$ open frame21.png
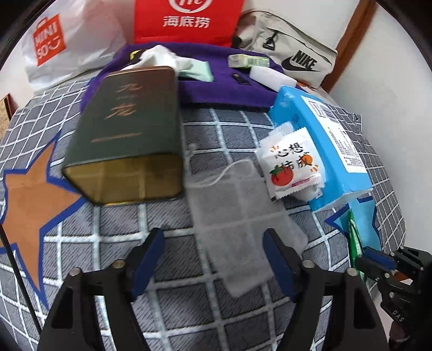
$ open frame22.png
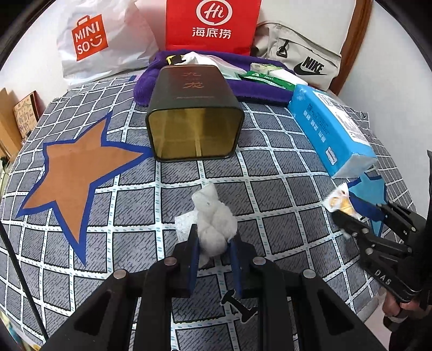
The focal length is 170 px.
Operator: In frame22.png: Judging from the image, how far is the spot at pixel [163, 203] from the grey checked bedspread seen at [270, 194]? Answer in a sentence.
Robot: The Euclidean distance from the spot at pixel [163, 203] to the grey checked bedspread seen at [270, 194] measures 3.8 inches.
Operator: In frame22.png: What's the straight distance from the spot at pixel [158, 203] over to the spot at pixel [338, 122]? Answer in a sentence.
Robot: The estimated distance from the spot at pixel [338, 122] to the spot at pixel [158, 203] is 9.1 inches.
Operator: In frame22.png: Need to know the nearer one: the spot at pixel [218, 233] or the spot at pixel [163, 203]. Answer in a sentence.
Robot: Of the two, the spot at pixel [218, 233] and the spot at pixel [163, 203], the one nearest the camera is the spot at pixel [218, 233].
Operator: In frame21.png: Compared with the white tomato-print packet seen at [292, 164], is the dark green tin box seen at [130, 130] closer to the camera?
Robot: Yep.
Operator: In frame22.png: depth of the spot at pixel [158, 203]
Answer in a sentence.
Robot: The camera depth at the spot at pixel [158, 203] is 5.2 inches.
